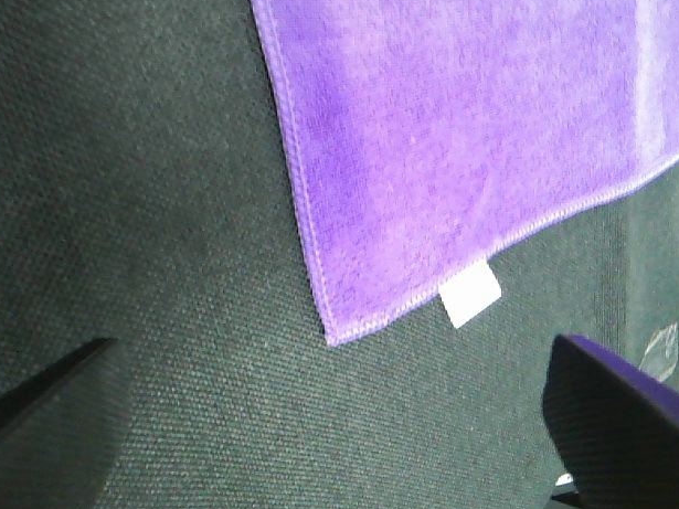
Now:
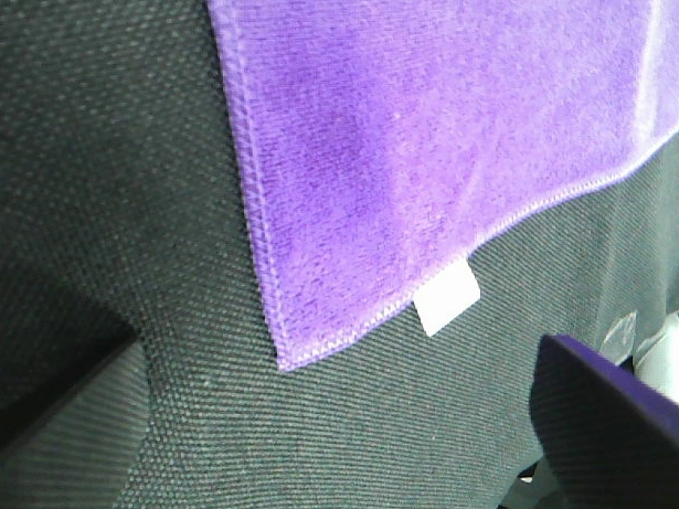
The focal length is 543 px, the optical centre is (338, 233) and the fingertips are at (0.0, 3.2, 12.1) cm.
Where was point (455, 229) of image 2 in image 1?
[472, 233]
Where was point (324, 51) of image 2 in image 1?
[352, 94]
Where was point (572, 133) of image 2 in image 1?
[578, 152]
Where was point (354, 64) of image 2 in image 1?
[377, 103]
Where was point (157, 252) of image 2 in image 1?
[230, 240]
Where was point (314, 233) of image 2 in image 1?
[350, 233]
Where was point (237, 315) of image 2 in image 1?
[290, 294]
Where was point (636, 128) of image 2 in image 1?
[640, 146]
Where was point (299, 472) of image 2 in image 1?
[349, 441]
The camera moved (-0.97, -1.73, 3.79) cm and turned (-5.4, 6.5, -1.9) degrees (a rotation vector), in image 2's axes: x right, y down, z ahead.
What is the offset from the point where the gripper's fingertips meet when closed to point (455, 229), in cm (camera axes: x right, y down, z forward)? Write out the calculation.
Same point in image 1: (472, 233)
Lens distortion: small
Corrected for the turn = (472, 233) rotated by (5.4, -6.5, 1.9) degrees = (409, 186)
Disparity in x = 409 - 455 = -46 px
Pixels from centre = 409 - 338 = 71 px
Depth = (focal length × move right - pixels from centre × move ahead) / disparity = (543 × (-0.97) - 71 × 3.79) / (-46) = (-526.71 - 269.09) / (-46) = -795.8 / (-46) = 17.3 cm
Right of the camera = (x - centre x) × depth / focal length = (455 - 338) × 17.3 / 543 = 3.7 cm
Down from the camera = (y - centre y) × depth / focal length = (229 - 233) × 17.3 / 543 = -0.1 cm
Offset = (right, down, depth) - fingertips = (3.7, -0.1, 17.3) - (0.0, 3.2, 12.1) = (3.7, -3.3, 5.2) cm
Between the fingers? no
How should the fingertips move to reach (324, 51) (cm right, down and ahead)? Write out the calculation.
Same point in image 1: (352, 94)
Lens distortion: small
Corrected for the turn = (352, 94) rotated by (5.4, -6.5, 1.9) degrees = (295, 37)
Disparity in x = 295 - 324 = -29 px
Pixels from centre = 295 - 338 = -43 px
Depth = (focal length × move right - pixels from centre × move ahead) / disparity = (543 × (-0.97) - (-43) × 3.79) / (-29) = (-526.71 - (-162.97)) / (-29) = -363.74 / (-29) = 12.5 cm
Right of the camera = (x - centre x) × depth / focal length = (324 - 338) × 12.5 / 543 = -0.3 cm
Down from the camera = (y - centre y) × depth / focal length = (51 - 233) × 12.5 / 543 = -4.2 cm
Offset = (right, down, depth) - fingertips = (-0.3, -4.2, 12.5) - (0.0, 3.2, 12.1) = (-0.3, -7.4, 0.4) cm
Between the fingers? no
